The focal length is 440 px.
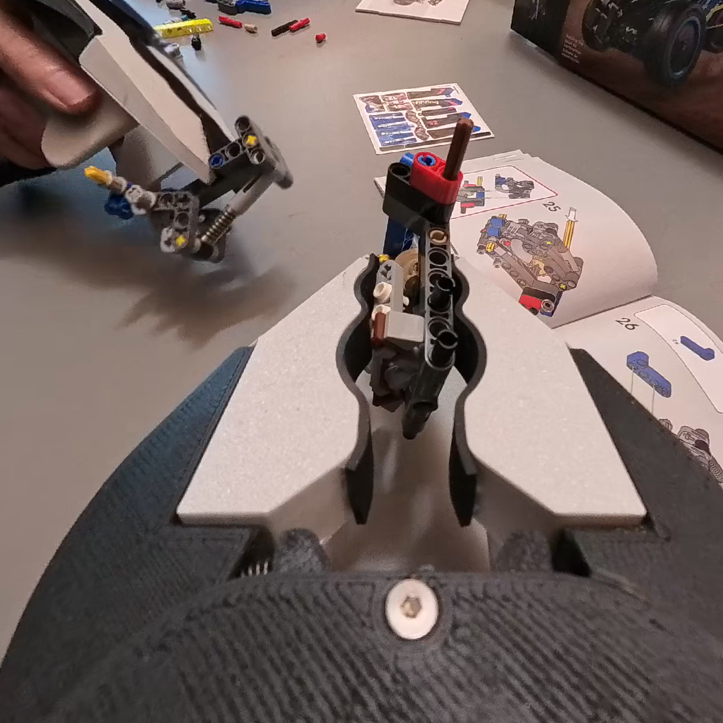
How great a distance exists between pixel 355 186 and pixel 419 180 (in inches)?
6.16

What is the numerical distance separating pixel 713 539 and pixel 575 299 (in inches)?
6.19

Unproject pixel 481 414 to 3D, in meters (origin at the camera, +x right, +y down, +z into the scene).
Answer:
(0.022, 0.009, 0.079)

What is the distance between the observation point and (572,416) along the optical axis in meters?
0.08

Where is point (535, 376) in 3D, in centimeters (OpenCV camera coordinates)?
(3.4, 0.2, 8.4)

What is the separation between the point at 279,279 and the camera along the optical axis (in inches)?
8.97

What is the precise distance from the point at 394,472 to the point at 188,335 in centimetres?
11.3

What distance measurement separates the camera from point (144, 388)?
7.93 inches

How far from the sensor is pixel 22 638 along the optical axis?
0.06 metres

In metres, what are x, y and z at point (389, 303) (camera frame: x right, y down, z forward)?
(0.008, -0.017, 0.121)

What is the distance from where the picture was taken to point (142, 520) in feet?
0.23

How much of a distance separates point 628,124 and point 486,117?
0.10 meters

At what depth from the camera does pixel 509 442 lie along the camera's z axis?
0.07 meters

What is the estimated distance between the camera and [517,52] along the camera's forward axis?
13.60 inches

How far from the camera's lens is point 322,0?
41.1 cm

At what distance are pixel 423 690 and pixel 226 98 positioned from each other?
0.37 m

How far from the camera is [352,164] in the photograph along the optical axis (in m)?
0.27

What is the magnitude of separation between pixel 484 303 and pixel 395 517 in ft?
0.31
